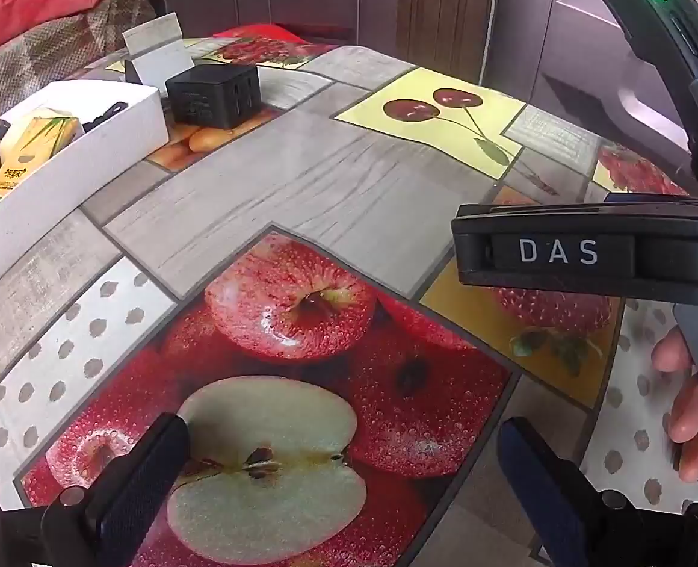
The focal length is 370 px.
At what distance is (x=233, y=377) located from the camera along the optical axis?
0.12 meters

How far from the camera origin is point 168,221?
6.73 inches

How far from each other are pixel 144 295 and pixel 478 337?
136 millimetres

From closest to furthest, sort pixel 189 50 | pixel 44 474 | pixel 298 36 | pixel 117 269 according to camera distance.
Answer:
pixel 44 474 → pixel 117 269 → pixel 189 50 → pixel 298 36

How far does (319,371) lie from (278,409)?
0.063 feet

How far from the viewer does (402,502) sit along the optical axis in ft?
0.31

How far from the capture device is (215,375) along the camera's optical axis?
0.12 meters

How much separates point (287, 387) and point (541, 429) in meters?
0.09

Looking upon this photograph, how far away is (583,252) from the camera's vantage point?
0.08 m

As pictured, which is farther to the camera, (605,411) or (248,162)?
(248,162)

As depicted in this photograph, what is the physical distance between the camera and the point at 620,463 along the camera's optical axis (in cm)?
9.5

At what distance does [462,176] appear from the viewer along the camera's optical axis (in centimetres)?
19.3

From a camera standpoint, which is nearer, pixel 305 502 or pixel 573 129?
pixel 305 502

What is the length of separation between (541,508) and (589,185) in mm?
206

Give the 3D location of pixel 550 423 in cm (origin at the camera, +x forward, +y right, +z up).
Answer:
(10.9, 7.1, -4.7)

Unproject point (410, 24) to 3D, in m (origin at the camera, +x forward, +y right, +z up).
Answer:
(0.378, 0.076, 0.325)

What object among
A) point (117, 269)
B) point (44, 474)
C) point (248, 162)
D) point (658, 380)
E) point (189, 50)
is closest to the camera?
point (44, 474)

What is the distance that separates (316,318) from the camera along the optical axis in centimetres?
13.6

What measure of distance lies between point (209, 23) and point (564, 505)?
0.91 meters

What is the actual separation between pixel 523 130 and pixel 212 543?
29.0cm

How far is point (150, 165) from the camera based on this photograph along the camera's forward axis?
20.8 centimetres

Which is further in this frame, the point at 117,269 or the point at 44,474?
the point at 117,269

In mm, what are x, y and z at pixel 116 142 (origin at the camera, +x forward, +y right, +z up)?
(189, -145, 92)
